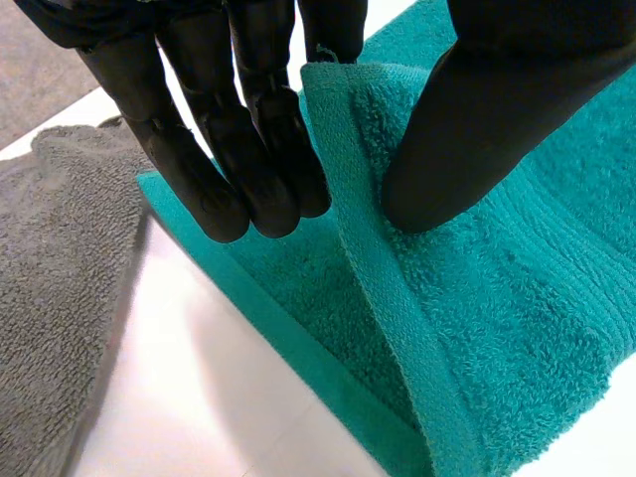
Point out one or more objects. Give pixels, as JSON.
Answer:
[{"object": "towel", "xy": [497, 318]}]

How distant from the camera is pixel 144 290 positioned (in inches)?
8.63

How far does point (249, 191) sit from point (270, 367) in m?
0.098

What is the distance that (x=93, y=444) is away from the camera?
173mm

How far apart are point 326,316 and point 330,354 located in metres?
0.018

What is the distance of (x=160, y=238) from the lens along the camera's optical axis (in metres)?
0.241

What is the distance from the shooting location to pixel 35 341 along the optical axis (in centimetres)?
18.7

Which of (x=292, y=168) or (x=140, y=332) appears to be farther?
(x=140, y=332)

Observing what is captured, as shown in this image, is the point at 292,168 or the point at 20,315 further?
the point at 20,315

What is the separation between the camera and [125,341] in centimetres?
20.1

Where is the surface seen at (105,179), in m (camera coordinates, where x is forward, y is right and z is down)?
(0.251, -0.138, -0.040)

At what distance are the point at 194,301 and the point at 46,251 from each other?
0.089 meters

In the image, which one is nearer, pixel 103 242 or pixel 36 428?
pixel 36 428

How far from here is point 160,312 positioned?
0.209 meters

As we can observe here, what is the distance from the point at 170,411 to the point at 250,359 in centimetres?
4.2

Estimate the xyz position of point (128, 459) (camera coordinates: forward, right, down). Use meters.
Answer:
(0.167, -0.082, 0.094)

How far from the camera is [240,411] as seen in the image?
0.566 ft

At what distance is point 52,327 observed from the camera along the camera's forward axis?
19.2 centimetres
